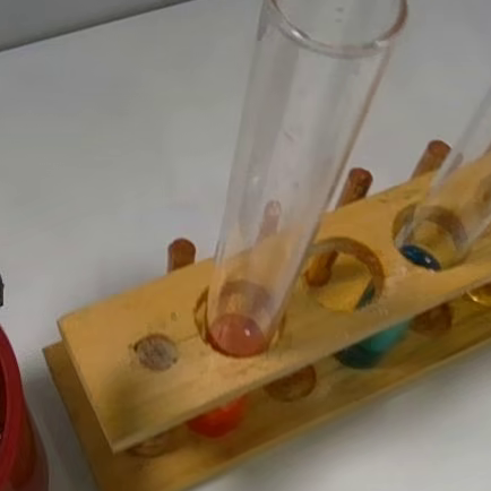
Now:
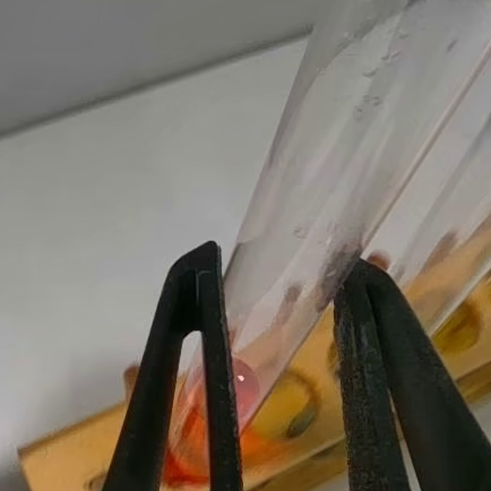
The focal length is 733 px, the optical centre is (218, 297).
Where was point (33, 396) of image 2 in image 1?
[59, 298]
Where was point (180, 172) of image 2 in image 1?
[218, 87]
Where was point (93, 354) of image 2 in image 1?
[123, 260]
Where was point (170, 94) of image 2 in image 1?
[209, 12]
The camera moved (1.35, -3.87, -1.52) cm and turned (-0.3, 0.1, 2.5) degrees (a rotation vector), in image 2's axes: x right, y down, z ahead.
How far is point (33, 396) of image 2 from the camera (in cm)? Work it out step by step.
Same point in image 1: (59, 298)
Lens distortion: small
Without the rotation = (59, 298) rotated by (0.3, -0.1, -2.5) degrees = (58, 301)
Shift in y = 301 - 396 = -95 px
Pixels from centre = 301 - 297 = 4 px
Depth = (focal length * move down - pixels from centre * move ahead) / shift = (733 * (-3.87) - 4 * (-1.52)) / (-95) = (-2836.71 - (-6.08)) / (-95) = -2830.63 / (-95) = 29.8 cm
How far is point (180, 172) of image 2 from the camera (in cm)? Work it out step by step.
Same point in image 1: (218, 87)
Lens distortion: small
Without the rotation = (218, 87) rotated by (0.3, -0.1, -2.5) degrees = (207, 83)
Shift in y = 83 - 172 = -89 px
Pixels from centre = 83 - 297 = -214 px
Depth = (focal length * move down - pixels from centre * move ahead) / shift = (733 * (-3.87) - (-214) * (-1.52)) / (-89) = (-2836.71 - 325.28) / (-89) = -3161.99 / (-89) = 35.5 cm
